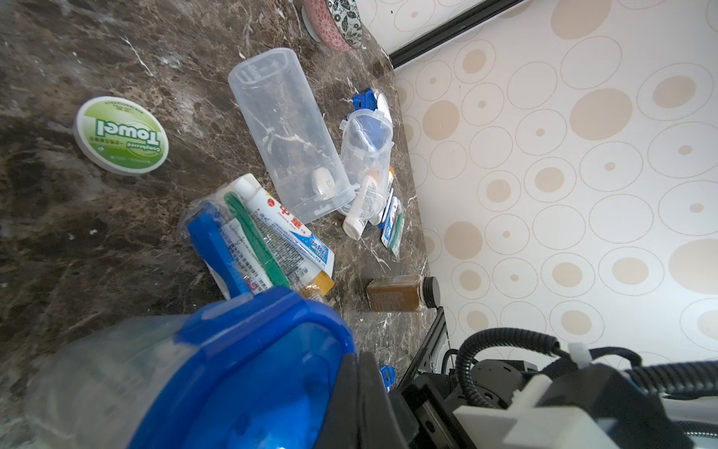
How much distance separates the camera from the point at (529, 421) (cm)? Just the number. 9.2
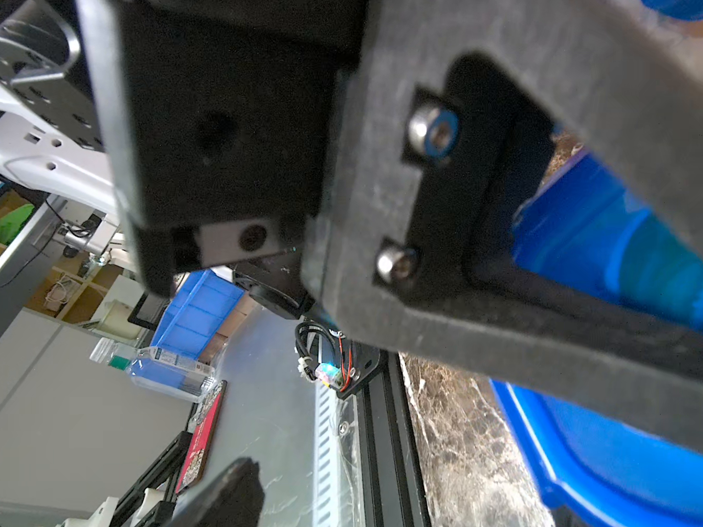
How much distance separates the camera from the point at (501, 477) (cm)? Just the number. 20.5
